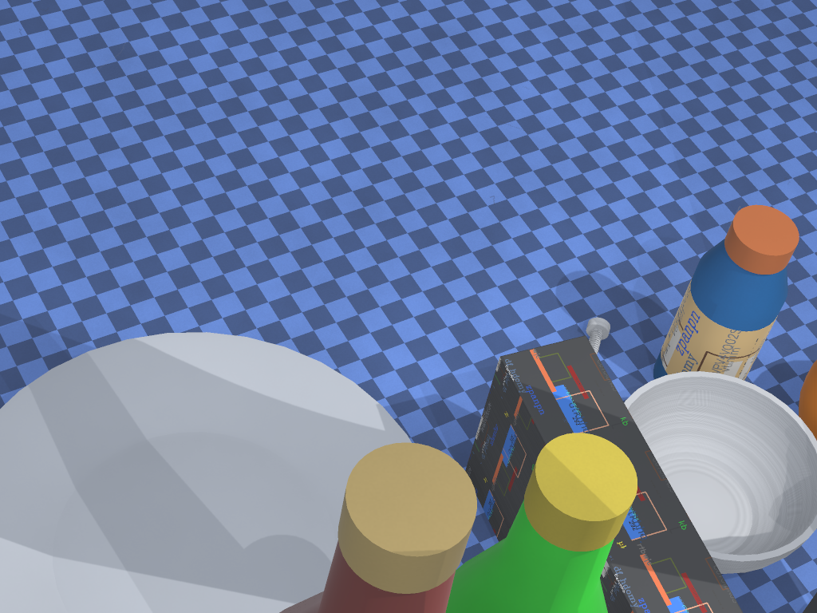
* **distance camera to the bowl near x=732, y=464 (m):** 0.731
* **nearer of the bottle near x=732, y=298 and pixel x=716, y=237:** bottle near x=732, y=298
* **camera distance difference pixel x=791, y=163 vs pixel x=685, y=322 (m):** 0.156
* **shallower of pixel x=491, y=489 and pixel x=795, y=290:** pixel x=491, y=489
